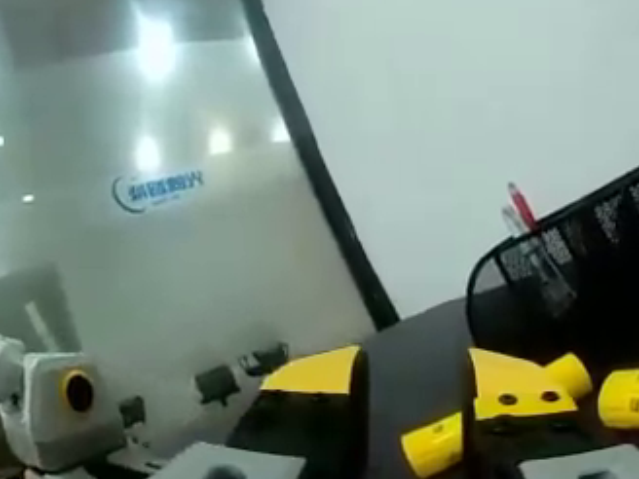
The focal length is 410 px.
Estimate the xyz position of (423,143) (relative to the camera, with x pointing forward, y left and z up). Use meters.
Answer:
(0.800, -0.209, 0.195)

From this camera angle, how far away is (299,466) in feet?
0.207

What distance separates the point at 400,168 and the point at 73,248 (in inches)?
31.53

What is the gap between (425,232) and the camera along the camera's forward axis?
88.2 cm

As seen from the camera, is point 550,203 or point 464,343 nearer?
point 464,343

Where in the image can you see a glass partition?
(55, 184)

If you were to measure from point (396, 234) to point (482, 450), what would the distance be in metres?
0.913

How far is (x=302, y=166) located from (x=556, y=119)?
0.742 m

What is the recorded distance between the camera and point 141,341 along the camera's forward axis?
0.878 meters

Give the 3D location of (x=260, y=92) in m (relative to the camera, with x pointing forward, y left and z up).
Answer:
(1.173, 0.190, 0.427)

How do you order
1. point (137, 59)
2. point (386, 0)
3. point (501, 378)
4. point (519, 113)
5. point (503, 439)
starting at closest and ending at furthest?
point (503, 439)
point (501, 378)
point (519, 113)
point (386, 0)
point (137, 59)

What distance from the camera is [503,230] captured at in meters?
0.699

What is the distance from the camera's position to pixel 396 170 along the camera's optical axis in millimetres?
895

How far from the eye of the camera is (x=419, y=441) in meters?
0.215

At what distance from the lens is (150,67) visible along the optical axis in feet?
3.474

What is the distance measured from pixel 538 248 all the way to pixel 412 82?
0.572 metres

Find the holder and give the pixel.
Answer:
(620, 232)

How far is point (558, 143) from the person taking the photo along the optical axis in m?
0.551

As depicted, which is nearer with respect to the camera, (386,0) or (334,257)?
(386,0)
